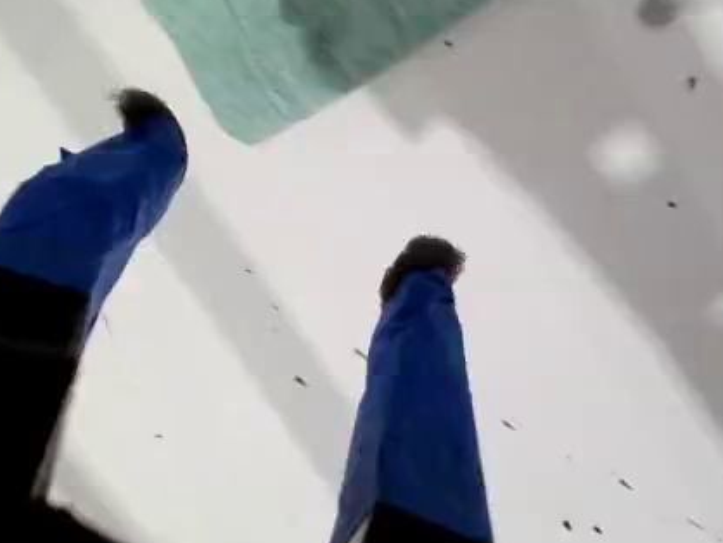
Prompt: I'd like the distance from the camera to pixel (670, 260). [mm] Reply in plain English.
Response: The camera sees pixel (670, 260) at a depth of 179 mm.

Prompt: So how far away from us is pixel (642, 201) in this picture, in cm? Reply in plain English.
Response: Along the camera's viewing axis, pixel (642, 201) is 17.6 cm out.

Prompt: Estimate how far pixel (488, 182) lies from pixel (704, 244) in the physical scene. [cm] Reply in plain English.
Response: The estimated distance from pixel (488, 182) to pixel (704, 244) is 4.8 cm.

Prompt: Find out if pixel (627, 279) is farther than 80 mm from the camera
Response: yes

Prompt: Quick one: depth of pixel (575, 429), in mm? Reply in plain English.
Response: The range from the camera to pixel (575, 429) is 215 mm.

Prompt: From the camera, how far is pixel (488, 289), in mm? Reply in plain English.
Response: From the lens, pixel (488, 289) is about 206 mm away.

